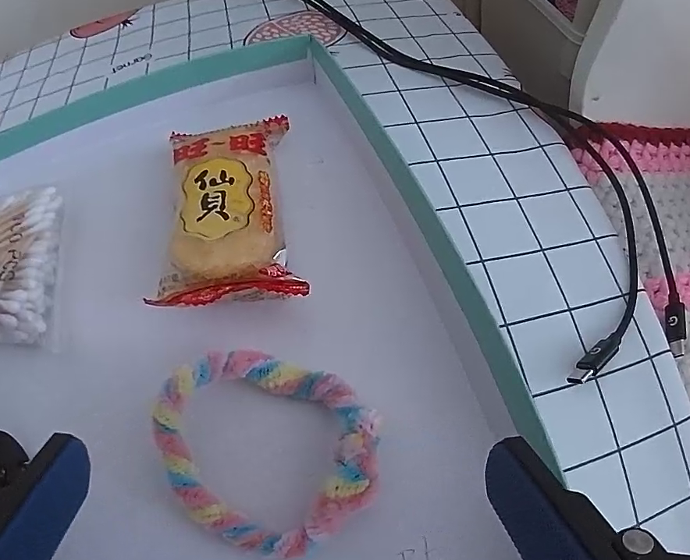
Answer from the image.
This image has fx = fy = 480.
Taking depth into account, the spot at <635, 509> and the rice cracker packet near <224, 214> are 18.3 centimetres apart.
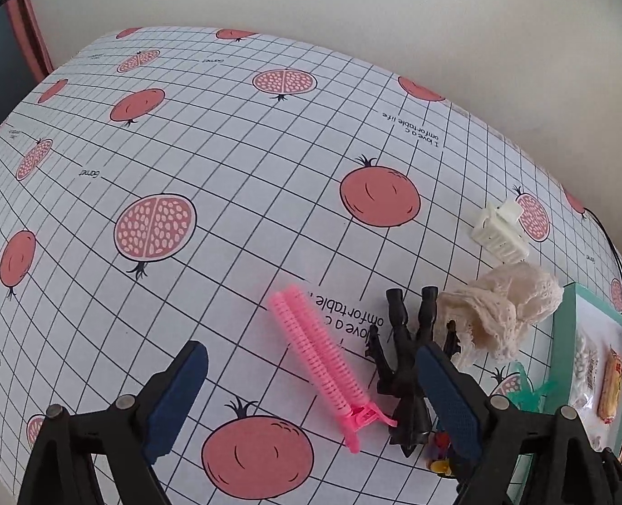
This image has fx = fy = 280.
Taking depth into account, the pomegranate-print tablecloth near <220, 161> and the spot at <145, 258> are 10.2 centimetres apart.
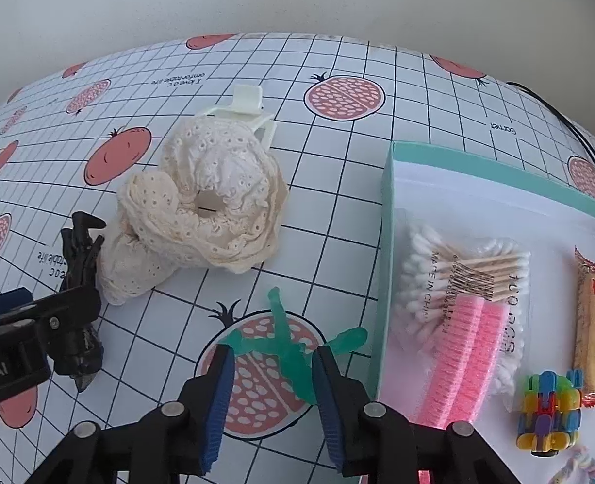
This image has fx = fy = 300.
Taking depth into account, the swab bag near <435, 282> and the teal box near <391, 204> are 4.2 centimetres apart.
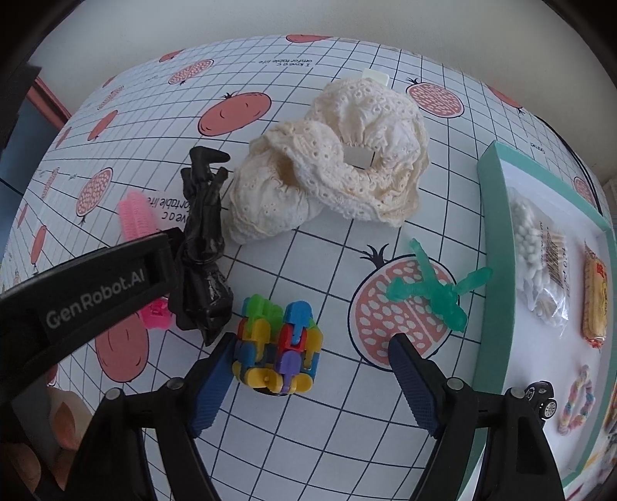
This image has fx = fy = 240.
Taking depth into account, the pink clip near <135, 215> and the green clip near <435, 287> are 19.6 centimetres apart.
